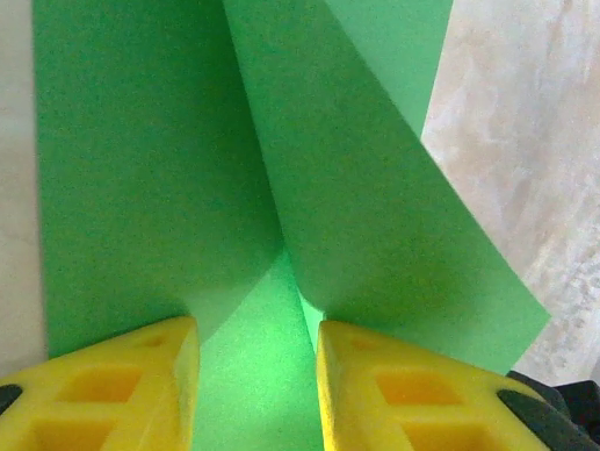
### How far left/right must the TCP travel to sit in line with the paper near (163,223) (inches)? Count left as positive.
0.7

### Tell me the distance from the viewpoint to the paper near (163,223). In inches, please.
3.2

